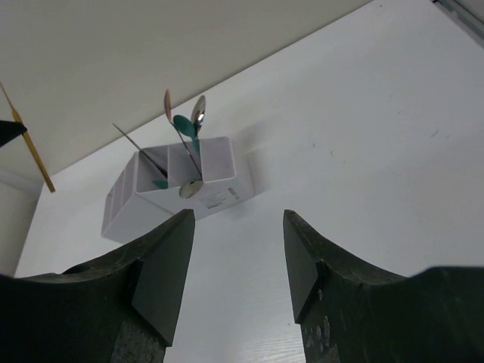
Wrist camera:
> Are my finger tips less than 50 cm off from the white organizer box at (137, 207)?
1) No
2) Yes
2
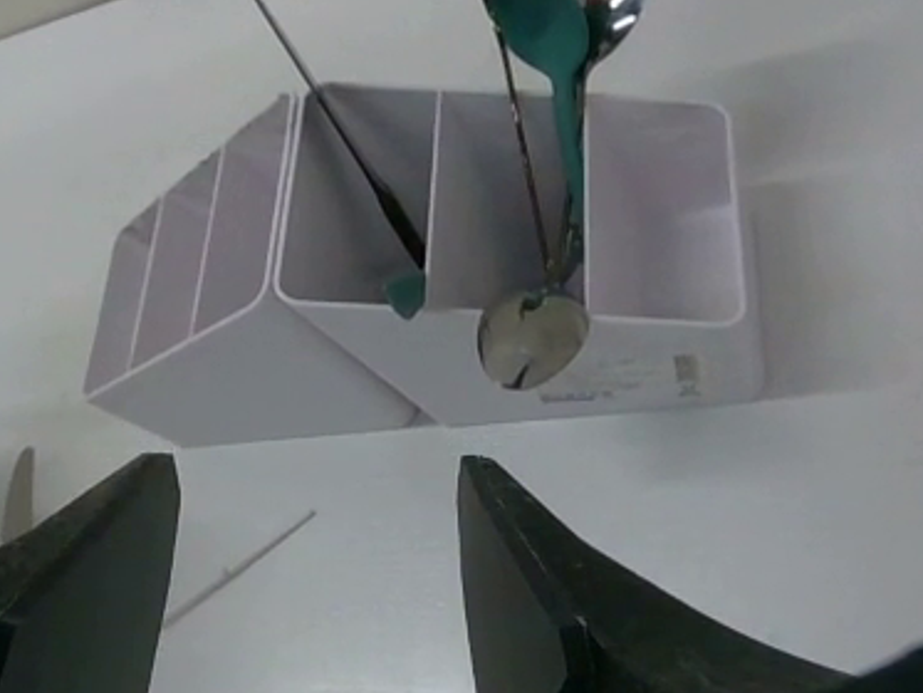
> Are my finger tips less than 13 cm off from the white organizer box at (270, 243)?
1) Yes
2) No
2
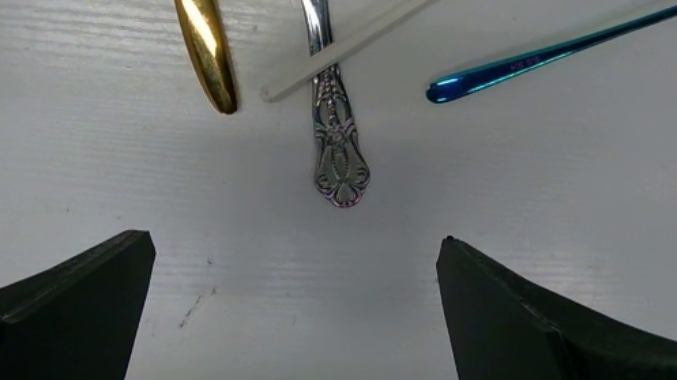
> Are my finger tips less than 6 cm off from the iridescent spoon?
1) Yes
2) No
2
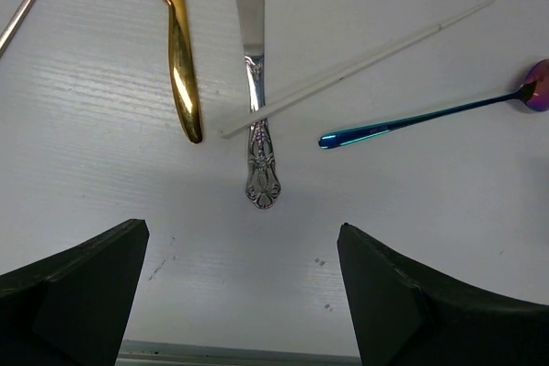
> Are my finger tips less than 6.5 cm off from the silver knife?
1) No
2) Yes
1
